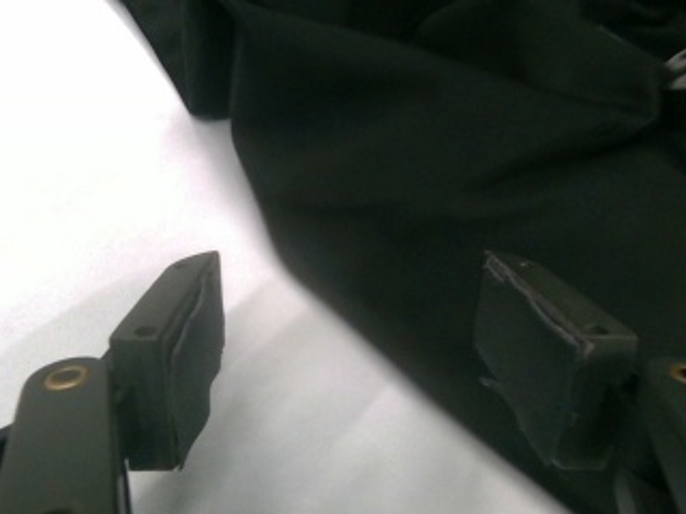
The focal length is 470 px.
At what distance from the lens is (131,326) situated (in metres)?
0.069

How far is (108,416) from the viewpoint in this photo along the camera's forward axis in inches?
2.24

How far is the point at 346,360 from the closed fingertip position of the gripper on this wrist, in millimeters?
18

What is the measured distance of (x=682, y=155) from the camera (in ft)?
0.619

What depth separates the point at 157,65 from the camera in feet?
0.504

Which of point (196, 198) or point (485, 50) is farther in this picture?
point (485, 50)

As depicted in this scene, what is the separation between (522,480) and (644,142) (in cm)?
14.4

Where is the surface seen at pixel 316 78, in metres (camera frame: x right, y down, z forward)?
(-0.008, -0.049, 0.127)

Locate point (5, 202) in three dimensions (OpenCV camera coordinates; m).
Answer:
(-0.092, -0.015, 0.118)

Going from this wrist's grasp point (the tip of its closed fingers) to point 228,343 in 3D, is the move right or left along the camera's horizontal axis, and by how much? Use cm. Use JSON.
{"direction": "left", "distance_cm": 2.9}

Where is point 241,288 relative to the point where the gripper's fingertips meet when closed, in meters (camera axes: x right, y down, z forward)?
(-0.028, 0.001, 0.010)

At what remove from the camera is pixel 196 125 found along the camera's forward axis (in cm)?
14.6

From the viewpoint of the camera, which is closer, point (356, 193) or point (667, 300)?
point (356, 193)

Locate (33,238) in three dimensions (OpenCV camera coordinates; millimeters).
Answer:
(-82, -5, 116)

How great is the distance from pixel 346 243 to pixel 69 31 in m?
0.125

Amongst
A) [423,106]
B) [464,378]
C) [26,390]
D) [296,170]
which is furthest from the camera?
[423,106]

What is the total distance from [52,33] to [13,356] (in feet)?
0.369

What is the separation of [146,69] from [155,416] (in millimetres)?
128

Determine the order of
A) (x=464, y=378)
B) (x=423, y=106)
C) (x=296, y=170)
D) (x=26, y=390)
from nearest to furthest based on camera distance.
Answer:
1. (x=26, y=390)
2. (x=464, y=378)
3. (x=296, y=170)
4. (x=423, y=106)

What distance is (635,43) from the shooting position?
0.223m

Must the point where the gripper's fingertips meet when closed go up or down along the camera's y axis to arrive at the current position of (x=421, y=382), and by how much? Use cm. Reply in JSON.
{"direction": "down", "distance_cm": 2.1}

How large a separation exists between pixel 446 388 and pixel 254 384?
4.6 cm

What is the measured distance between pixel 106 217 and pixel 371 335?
3.13 inches

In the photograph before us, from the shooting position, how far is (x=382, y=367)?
106mm

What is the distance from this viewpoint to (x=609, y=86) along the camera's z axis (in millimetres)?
188

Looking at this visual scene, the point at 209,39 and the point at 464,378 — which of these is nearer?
the point at 464,378

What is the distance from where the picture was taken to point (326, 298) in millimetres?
109
